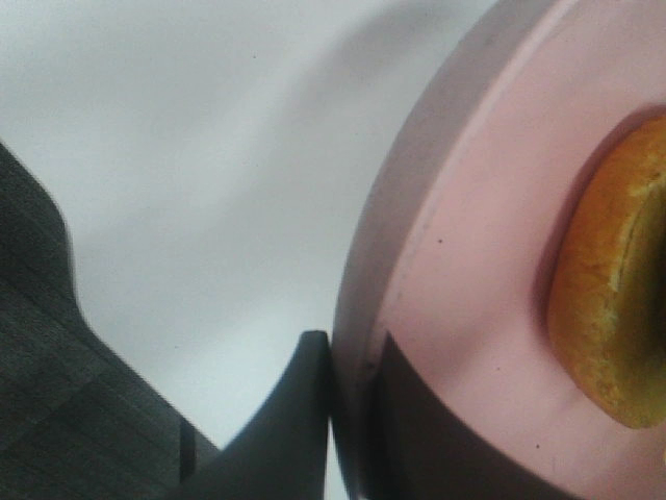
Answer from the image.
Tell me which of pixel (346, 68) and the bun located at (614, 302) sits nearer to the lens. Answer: Going with the bun located at (614, 302).
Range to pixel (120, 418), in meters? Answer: Approximately 1.039 m.
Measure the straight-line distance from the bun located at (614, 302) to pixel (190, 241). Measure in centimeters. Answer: Best guess: 15.3 cm.
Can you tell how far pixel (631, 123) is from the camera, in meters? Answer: 0.149 m from the camera.
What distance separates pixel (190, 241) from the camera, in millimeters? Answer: I'd say 214 mm.
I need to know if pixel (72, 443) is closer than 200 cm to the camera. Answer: yep
